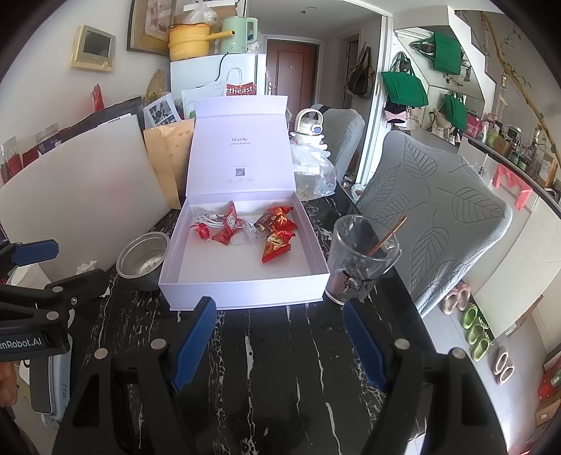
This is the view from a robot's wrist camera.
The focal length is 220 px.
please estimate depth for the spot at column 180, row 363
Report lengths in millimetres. 66
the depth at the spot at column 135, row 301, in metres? 0.273
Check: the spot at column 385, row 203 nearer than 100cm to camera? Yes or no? Yes.
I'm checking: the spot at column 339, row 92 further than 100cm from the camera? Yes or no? Yes.
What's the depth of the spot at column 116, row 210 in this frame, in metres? 0.316
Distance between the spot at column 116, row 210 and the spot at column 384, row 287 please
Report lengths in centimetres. 50.0
